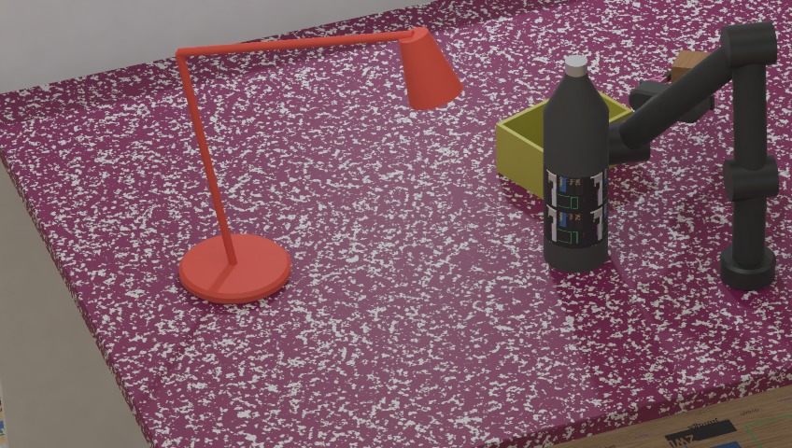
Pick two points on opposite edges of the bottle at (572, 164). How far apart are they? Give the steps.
True size ≈ 8.6 cm
Edges: (544, 164), (608, 164)
Size in the image = 608 − 544 = 64 px
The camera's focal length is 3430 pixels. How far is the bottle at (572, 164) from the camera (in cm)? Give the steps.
Distance = focal length × true size ÷ size in the image = 3430 × 8.6 ÷ 64 = 460.9 cm
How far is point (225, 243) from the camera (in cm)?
465.3
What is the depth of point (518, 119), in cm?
485.3
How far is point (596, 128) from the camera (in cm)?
454.3
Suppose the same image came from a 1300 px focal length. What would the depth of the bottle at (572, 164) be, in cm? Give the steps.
Distance = focal length × true size ÷ size in the image = 1300 × 8.6 ÷ 64 = 174.7 cm
